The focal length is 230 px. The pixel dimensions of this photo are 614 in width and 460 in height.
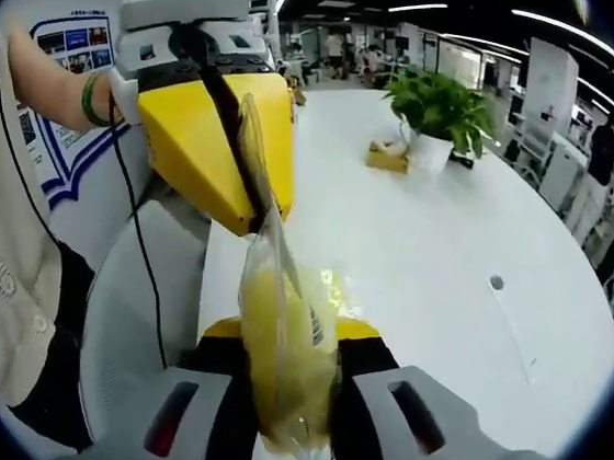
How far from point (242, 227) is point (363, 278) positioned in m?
0.392

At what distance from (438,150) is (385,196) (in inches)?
9.40

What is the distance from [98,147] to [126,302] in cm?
169.2

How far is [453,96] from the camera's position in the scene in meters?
0.455

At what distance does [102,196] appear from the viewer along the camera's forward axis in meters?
1.234

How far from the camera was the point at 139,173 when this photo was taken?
177.6cm

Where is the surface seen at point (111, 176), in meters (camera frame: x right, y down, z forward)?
(-1.547, -0.394, 1.314)

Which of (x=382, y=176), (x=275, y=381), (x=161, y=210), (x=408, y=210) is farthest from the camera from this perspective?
(x=382, y=176)

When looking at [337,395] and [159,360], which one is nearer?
[337,395]

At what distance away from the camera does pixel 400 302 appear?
0.373 m

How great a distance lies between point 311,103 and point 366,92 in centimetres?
57.0

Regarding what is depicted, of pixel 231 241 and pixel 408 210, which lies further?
pixel 408 210

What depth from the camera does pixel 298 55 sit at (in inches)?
180.53

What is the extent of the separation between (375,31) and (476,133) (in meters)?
5.771

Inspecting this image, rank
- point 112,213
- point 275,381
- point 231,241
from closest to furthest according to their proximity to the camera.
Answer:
point 275,381 → point 231,241 → point 112,213

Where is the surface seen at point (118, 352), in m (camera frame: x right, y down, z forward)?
(-0.267, 0.187, 0.217)

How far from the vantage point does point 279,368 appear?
0.210 feet

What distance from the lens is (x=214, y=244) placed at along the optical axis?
18.94 inches

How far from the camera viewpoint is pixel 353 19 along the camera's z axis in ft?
12.351

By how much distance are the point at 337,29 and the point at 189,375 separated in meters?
6.401

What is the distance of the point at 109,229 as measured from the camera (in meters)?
1.316

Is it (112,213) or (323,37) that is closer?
(112,213)

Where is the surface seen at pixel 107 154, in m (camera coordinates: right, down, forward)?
(-1.546, -0.559, 1.235)
